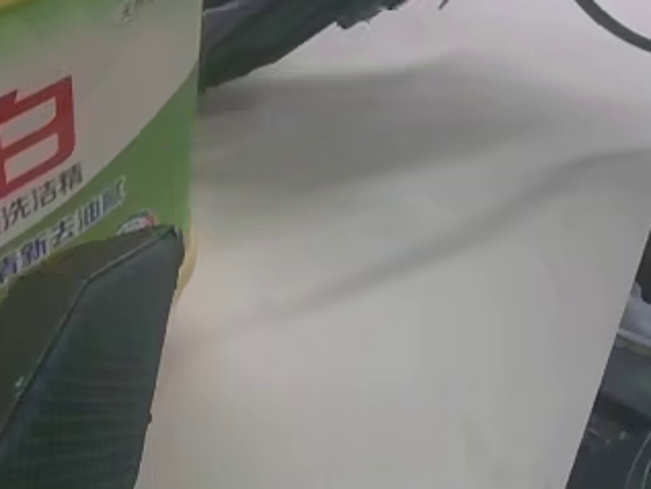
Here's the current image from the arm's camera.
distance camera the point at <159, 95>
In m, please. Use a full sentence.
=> The point at <159, 95> is at a depth of 0.153 m.
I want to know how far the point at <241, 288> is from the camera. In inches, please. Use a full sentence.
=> The point at <241, 288> lies at roughly 10.5 in from the camera.
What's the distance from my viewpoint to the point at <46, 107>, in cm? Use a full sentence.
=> The point at <46, 107> has a depth from the camera of 12.8 cm.
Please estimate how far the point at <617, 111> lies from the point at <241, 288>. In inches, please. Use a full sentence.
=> Measured point to point, the point at <617, 111> and the point at <241, 288> are 7.9 in apart.
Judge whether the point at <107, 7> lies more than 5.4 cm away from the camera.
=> yes
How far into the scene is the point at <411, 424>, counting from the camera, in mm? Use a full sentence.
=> Measured from the camera, the point at <411, 424> is 237 mm away.
